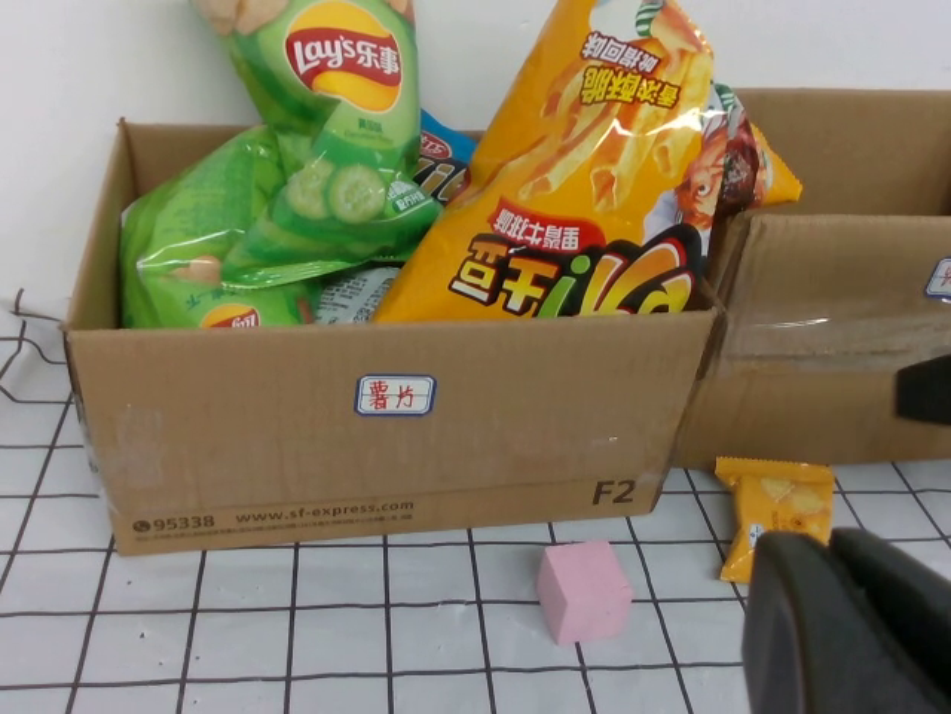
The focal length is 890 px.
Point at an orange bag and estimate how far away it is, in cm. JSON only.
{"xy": [612, 155], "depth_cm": 44.3}
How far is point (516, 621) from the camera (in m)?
0.51
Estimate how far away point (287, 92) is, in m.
0.48
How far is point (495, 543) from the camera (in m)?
0.55
